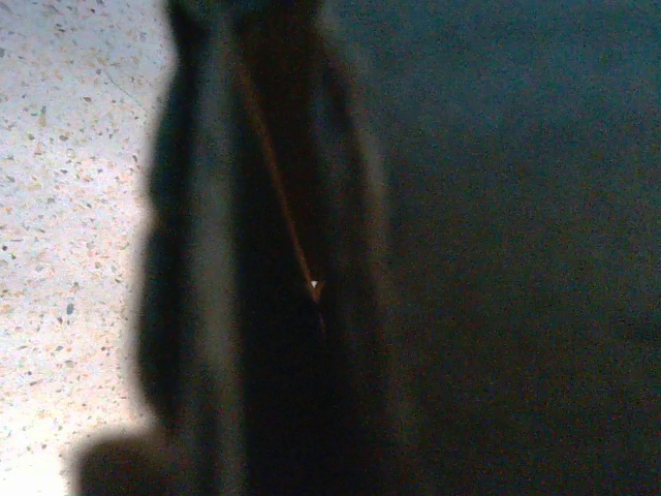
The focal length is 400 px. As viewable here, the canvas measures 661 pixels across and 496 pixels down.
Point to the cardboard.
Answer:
[465, 249]

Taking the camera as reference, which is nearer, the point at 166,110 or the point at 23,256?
the point at 23,256

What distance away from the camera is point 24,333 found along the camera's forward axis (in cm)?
18.8

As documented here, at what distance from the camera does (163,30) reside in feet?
0.750

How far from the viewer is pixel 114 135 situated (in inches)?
8.38

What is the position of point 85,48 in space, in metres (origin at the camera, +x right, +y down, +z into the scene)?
(-0.122, -0.099, 0.197)

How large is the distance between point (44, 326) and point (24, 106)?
10.3 centimetres

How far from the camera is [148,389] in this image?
237 millimetres

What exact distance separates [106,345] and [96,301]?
2.6 centimetres

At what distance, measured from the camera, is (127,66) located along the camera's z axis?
0.215 m

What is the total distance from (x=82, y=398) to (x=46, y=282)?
66 mm

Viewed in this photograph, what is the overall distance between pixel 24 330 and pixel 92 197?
71mm

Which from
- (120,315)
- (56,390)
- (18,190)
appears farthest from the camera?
(120,315)

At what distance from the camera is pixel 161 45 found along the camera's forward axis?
9.02 inches

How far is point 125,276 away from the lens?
0.738 ft

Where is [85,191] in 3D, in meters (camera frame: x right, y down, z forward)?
(-0.125, -0.029, 0.204)

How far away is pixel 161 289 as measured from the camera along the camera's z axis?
23.4 cm

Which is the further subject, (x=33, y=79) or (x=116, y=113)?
(x=116, y=113)
